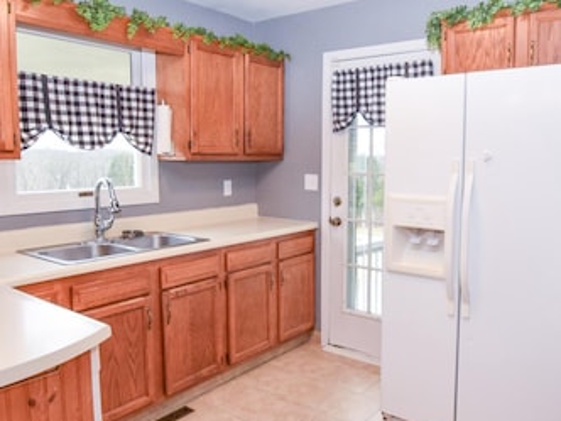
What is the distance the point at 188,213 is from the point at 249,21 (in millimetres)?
1612

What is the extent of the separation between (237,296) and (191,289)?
1.20 feet

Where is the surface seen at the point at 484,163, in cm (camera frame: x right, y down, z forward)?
(90, -21, 210)

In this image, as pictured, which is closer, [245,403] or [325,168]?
[245,403]

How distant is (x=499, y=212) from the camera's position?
208 cm

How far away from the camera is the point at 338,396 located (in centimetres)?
296

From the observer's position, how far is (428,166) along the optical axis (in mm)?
2269

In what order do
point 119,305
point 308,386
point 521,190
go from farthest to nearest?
point 308,386 → point 119,305 → point 521,190

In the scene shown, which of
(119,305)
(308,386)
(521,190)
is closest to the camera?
(521,190)

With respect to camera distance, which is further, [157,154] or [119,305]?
[157,154]

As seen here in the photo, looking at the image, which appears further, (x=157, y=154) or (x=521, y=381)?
(x=157, y=154)

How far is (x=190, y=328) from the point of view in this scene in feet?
9.44

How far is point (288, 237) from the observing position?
11.4 feet

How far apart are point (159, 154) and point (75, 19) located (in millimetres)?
914

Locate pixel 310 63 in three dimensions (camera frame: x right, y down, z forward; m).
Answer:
(0.23, -1.09, 3.66)

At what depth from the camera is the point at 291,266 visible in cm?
351

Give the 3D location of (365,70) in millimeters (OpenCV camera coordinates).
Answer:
(585, -948, 3296)

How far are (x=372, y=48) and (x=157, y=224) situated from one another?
1854mm

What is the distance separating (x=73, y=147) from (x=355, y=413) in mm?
2193

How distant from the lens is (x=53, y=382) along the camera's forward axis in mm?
1405

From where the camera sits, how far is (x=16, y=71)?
2386mm

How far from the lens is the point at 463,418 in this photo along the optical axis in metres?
2.25

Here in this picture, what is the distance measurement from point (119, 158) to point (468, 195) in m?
2.15
